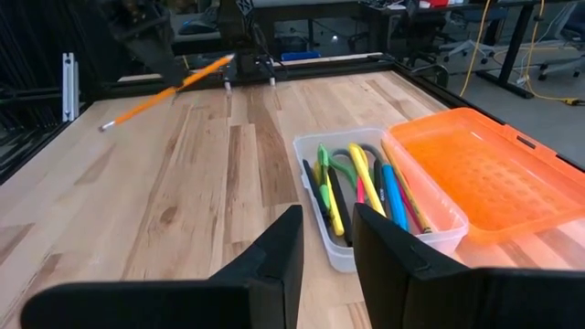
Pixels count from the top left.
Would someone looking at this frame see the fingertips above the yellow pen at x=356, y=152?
no
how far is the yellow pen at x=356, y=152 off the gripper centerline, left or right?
right 64 mm
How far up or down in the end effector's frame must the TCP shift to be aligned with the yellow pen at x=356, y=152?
down 60 mm
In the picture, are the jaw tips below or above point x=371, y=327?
above
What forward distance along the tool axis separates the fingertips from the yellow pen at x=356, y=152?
260 mm
